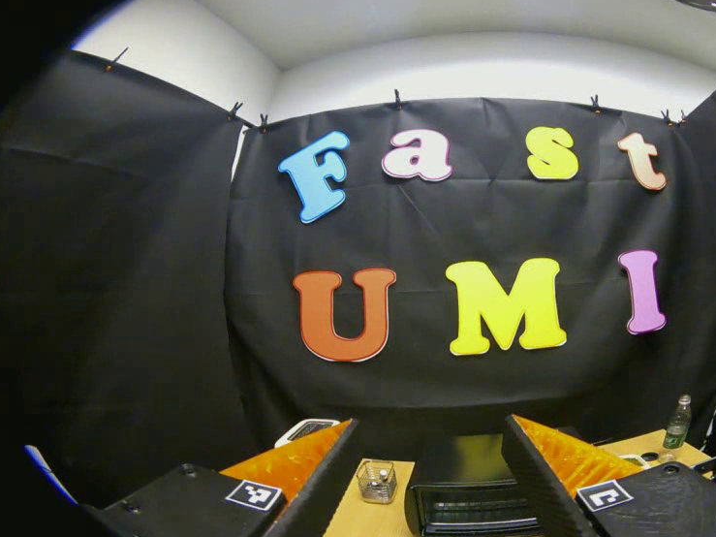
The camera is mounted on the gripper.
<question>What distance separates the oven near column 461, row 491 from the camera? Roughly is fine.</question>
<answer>approximately 304 mm</answer>
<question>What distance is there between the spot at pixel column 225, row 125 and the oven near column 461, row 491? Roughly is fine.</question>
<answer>approximately 1304 mm</answer>
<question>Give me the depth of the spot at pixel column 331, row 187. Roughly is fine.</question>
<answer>approximately 937 mm</answer>
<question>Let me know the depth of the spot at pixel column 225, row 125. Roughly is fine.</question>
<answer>approximately 950 mm</answer>
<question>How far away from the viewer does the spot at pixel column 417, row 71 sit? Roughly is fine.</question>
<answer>approximately 1139 mm</answer>
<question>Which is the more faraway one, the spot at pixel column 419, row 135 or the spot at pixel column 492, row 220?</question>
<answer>the spot at pixel column 419, row 135</answer>
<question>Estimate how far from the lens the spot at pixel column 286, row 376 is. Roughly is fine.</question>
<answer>approximately 839 mm</answer>
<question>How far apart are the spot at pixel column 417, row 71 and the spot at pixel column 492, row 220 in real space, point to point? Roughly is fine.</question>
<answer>approximately 965 mm</answer>
